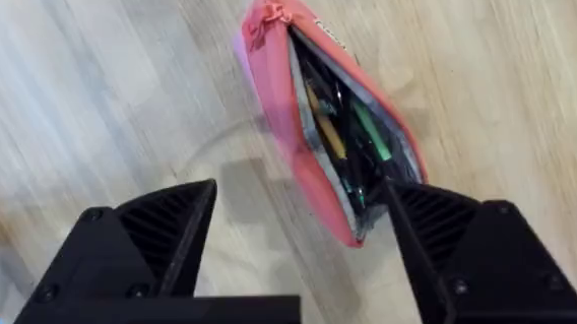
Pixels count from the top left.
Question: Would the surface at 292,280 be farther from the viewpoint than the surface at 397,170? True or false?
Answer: True

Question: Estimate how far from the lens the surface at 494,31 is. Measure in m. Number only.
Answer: 0.353

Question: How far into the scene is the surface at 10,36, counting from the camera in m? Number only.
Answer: 0.353

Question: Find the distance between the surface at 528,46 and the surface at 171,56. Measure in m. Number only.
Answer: 0.345

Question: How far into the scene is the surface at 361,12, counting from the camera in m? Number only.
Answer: 0.350

